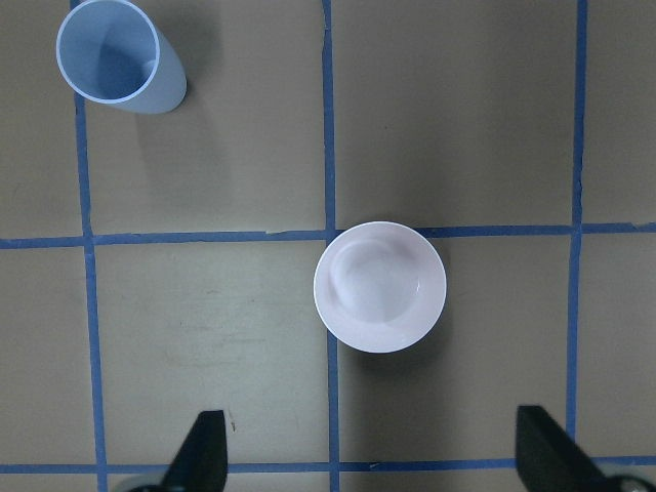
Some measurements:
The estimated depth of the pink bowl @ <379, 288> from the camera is 46.8 centimetres.
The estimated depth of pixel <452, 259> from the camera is 46.8 centimetres.
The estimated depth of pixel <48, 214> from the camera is 46.8 centimetres.
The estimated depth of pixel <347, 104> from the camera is 45.6 centimetres.
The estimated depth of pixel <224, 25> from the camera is 45.1 centimetres.
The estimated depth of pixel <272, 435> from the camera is 48.5 centimetres.
